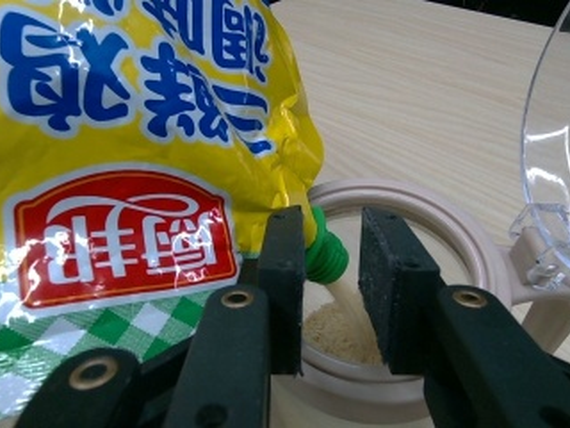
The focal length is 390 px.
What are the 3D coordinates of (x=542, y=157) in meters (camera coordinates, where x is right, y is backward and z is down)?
(0.074, -0.108, -0.016)

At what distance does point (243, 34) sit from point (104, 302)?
0.262 feet

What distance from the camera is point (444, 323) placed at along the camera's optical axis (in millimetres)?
63

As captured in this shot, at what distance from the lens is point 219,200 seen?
0.089 metres

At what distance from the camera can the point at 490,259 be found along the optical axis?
0.110 meters

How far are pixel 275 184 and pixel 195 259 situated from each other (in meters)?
0.027

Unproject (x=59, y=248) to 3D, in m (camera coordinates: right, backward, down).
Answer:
(-0.044, -0.077, 0.007)

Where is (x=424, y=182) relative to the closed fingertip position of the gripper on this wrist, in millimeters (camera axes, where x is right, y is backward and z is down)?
(86, -157, -30)

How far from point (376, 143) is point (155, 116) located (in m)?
0.246

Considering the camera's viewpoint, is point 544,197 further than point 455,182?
No

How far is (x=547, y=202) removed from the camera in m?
0.104

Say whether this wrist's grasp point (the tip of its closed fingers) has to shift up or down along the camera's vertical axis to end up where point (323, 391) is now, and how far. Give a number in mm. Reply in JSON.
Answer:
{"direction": "down", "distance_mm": 35}

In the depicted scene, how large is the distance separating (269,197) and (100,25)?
5.5cm

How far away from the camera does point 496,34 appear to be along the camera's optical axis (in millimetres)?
424

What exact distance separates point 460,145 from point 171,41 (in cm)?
25.9

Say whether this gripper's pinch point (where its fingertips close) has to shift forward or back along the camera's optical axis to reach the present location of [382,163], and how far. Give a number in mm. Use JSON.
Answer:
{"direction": "forward", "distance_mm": 178}

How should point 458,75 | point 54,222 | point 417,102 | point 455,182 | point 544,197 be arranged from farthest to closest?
1. point 458,75
2. point 417,102
3. point 455,182
4. point 544,197
5. point 54,222

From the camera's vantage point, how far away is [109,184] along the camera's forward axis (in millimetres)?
80

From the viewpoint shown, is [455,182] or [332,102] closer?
[455,182]

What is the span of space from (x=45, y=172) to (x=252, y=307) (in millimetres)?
48

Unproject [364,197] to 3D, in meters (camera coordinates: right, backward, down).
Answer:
(0.029, -0.139, -0.006)

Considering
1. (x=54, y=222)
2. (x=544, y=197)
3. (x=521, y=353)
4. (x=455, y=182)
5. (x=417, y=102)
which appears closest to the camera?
(x=521, y=353)

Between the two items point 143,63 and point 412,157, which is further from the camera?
point 412,157

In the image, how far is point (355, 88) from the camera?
37.0 centimetres

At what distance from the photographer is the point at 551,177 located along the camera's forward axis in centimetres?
10.6

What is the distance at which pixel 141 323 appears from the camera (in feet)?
0.260

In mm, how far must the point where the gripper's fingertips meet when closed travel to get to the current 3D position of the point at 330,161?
193
